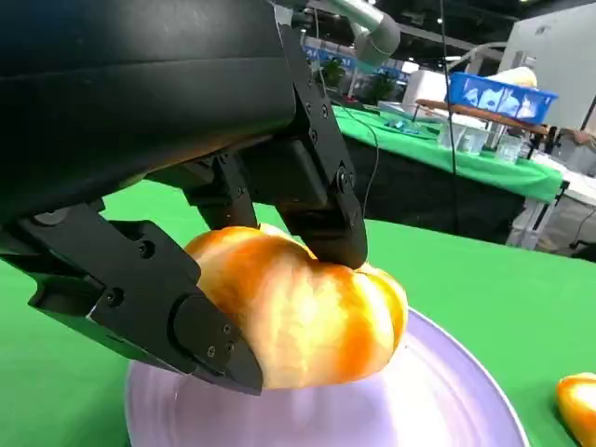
**How far off is the blue crate seen at (526, 104) from the plate seen at (435, 398)?**
83.4 cm

**how long the blue crate in real life**
21.8 cm

**The blue crate and the plate: which one is nearer to the camera?**
the plate

